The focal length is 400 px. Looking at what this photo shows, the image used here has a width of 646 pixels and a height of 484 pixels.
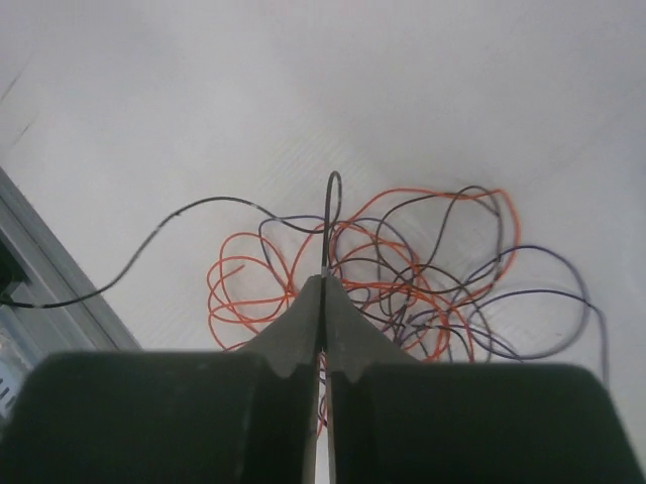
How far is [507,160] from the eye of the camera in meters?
0.269

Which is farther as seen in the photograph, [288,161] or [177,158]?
[177,158]

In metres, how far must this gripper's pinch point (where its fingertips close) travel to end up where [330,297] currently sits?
0.026

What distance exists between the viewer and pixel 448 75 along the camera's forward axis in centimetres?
27.6

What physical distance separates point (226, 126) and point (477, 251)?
0.215m

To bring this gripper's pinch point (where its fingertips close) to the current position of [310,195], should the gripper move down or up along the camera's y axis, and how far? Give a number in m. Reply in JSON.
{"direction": "up", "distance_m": 0.057}

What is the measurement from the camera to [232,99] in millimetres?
314

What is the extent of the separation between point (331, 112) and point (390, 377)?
0.285 meters

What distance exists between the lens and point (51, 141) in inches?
14.03

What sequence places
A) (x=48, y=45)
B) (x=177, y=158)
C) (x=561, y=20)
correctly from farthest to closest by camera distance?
(x=48, y=45), (x=177, y=158), (x=561, y=20)

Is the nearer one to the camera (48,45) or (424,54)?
(424,54)

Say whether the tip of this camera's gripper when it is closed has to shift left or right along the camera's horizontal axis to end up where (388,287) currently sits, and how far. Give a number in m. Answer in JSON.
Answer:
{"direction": "right", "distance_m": 0.048}

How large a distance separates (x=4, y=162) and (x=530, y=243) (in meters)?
0.462

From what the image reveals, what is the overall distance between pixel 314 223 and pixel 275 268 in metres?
0.047

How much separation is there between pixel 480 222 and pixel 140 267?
277 mm

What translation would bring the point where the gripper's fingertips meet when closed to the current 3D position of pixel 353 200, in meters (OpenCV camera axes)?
(0.023, -0.053, 0.144)

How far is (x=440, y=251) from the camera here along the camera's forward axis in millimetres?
280

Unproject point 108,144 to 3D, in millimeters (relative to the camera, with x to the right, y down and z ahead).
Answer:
(-189, -90, 342)

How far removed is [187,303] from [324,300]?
0.761ft

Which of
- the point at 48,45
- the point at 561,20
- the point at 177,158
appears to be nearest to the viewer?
the point at 561,20

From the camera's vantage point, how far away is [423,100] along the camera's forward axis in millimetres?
281

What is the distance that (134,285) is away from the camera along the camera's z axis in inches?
13.35

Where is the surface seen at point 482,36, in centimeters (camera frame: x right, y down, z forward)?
(11.0, -14.6, 27.1)

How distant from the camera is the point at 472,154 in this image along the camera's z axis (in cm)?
27.4

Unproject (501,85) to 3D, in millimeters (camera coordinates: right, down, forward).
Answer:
(122, -112, 269)

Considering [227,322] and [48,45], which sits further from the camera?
[48,45]

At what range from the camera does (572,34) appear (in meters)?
0.258
